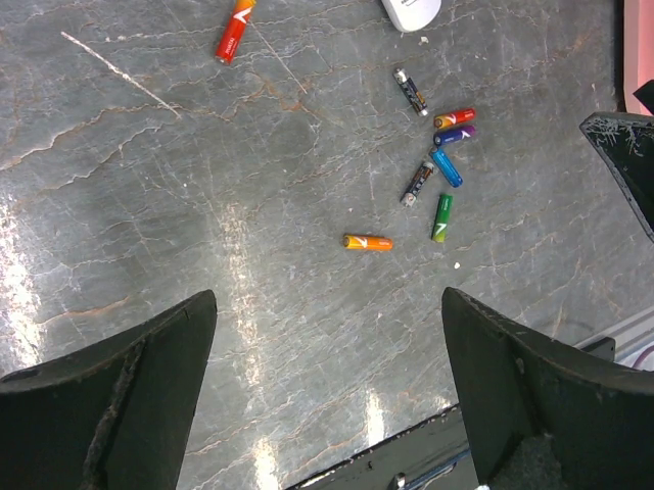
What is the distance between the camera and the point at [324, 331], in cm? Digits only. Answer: 32.0
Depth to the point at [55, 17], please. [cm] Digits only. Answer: 20.6
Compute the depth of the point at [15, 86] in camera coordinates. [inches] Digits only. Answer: 8.0
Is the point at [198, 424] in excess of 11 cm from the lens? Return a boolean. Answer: true
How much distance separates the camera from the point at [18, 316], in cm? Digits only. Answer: 21.6
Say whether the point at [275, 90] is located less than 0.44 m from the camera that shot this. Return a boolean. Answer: true
